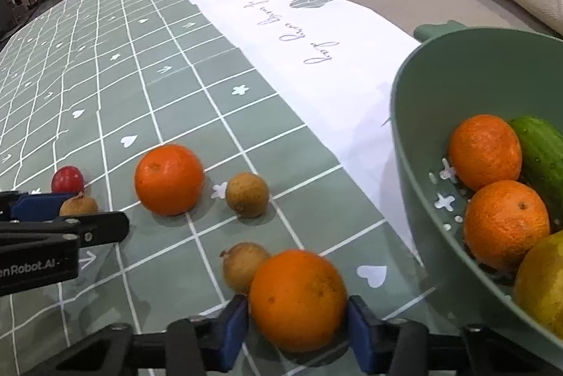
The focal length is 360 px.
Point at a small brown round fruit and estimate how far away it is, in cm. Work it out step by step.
Location: (243, 258)
Edge pixels: (227, 284), (253, 243)
Size in pixels = sqrt((253 - 227)**2 + (284 - 243)**2) = 49 px
True size ~ 2.3 cm
Distance from the camera = focal length * true size / size in pixels = 360 * 2.3 / 49 = 16.9 cm
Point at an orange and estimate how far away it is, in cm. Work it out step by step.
Location: (296, 297)
Edge pixels: (254, 276), (340, 325)
Size in pixels = sqrt((340 - 254)**2 + (325 - 276)**2) = 99 px
True size ~ 3.7 cm
Distance from the camera = focal length * true size / size in pixels = 360 * 3.7 / 99 = 13.5 cm
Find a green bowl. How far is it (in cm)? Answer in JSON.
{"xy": [466, 72], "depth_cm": 17.0}
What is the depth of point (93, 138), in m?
0.266
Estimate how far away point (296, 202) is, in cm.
20.5
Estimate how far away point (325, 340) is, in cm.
12.7
